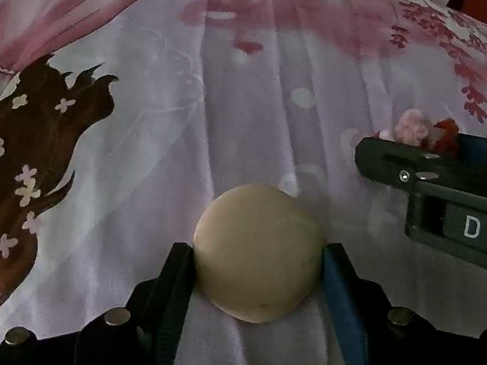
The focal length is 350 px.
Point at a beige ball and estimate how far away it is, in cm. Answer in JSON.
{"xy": [259, 253], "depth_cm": 11.1}
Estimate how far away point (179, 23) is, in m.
0.196
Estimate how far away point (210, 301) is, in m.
0.117
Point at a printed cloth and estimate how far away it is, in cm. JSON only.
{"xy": [256, 70], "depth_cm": 18.4}
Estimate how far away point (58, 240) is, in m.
0.117
